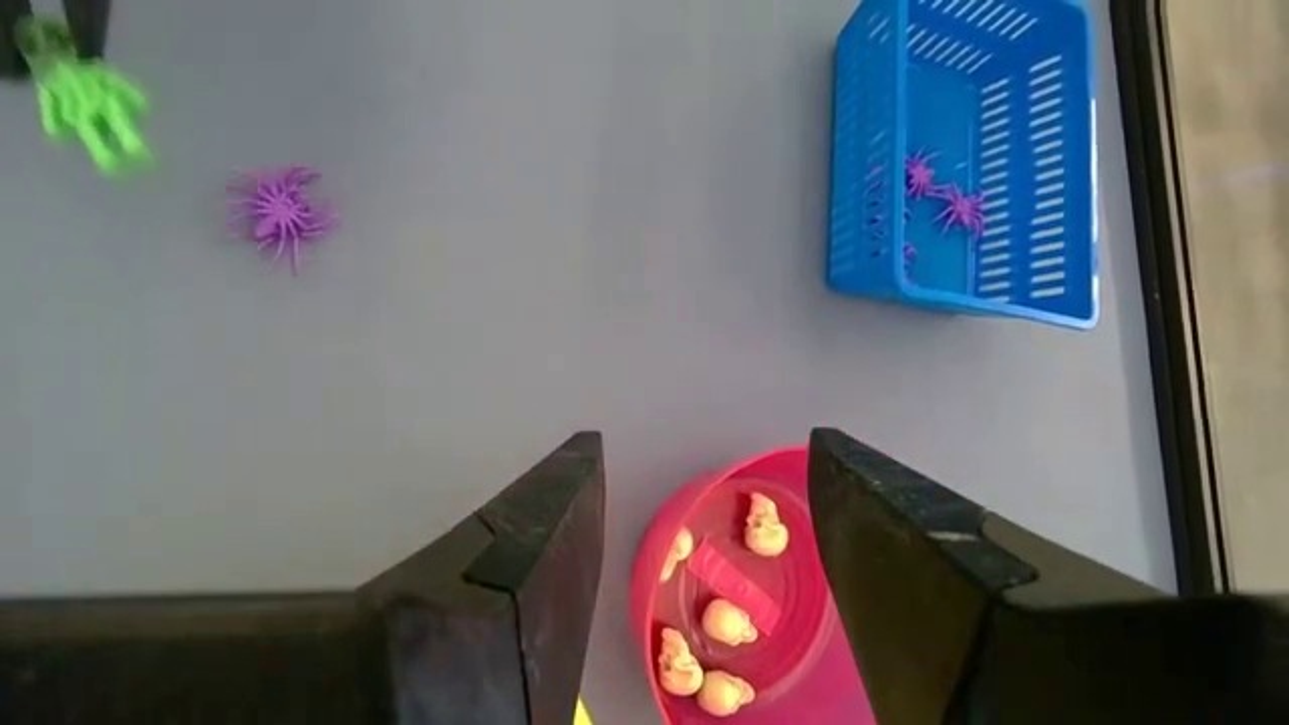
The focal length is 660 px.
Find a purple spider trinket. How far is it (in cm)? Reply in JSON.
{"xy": [278, 220], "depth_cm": 21.2}
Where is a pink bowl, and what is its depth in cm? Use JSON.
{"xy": [798, 671], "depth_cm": 27.0}
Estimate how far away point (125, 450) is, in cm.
19.6
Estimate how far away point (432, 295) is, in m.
0.234
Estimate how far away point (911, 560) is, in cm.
7.4
